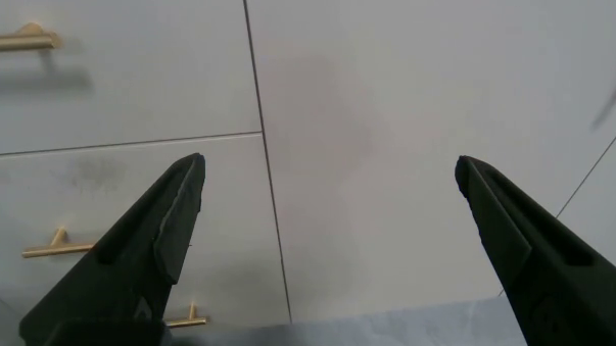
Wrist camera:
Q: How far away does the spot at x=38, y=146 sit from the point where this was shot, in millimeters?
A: 309 millimeters from the camera.
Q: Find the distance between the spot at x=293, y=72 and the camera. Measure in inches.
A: 11.4 inches or so.
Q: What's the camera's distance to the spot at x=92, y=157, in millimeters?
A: 325 millimeters.
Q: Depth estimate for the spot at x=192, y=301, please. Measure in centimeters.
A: 57.4 centimeters, roughly.
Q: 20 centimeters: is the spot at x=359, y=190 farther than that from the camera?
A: yep
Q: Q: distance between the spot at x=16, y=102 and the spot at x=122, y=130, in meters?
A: ~0.079 meters
